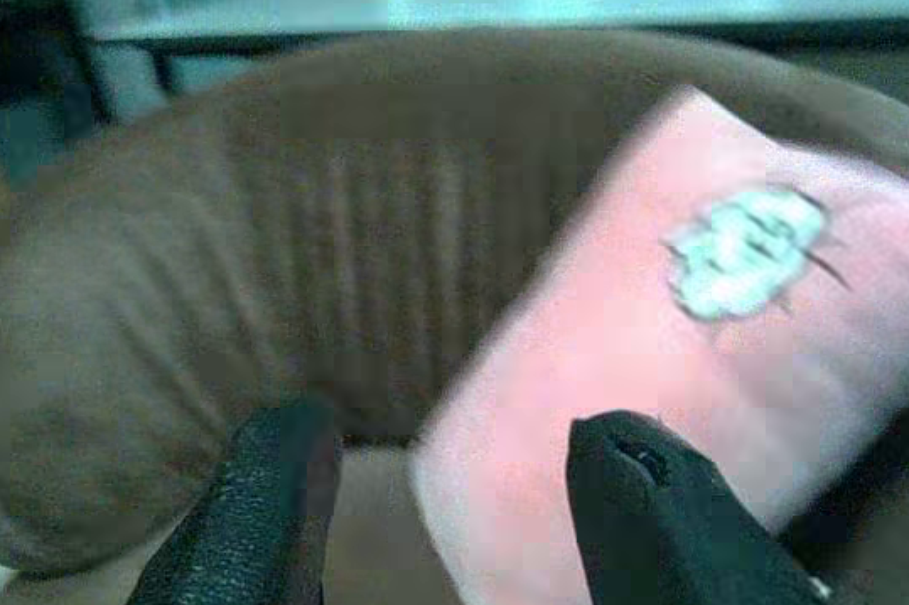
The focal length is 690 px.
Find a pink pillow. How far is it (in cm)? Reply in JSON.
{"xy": [731, 292], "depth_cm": 37.9}
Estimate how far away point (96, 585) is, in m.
0.597
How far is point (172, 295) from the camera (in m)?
0.617
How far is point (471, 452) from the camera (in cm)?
49.3
